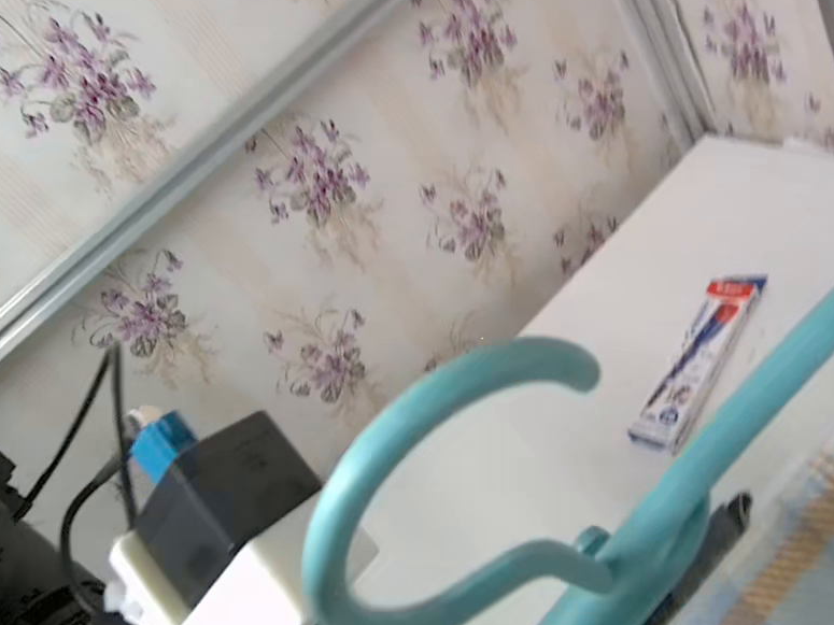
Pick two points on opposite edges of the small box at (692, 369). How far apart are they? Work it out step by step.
True size ≈ 19.1 cm
Edge pixels: (650, 447), (744, 275)
Size in the image = √((744 - 650)² + (447 - 275)²) = 196 px
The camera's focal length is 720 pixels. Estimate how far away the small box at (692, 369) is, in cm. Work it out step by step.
Distance from the camera = focal length × true size / size in the image = 720 × 19.1 / 196 = 70.2 cm
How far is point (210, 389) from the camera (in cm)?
77.0
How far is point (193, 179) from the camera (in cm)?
68.1
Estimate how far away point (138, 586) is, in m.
0.162
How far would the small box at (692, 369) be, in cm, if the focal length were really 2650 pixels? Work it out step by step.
Distance from the camera = focal length × true size / size in the image = 2650 × 19.1 / 196 = 258.2 cm
